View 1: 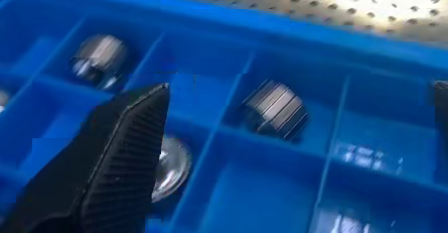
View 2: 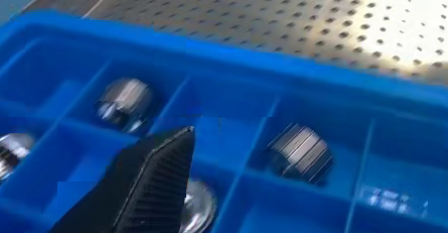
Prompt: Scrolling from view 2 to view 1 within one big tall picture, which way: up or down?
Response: down

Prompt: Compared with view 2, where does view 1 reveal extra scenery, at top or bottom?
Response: bottom

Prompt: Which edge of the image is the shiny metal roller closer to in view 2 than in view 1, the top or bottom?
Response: bottom

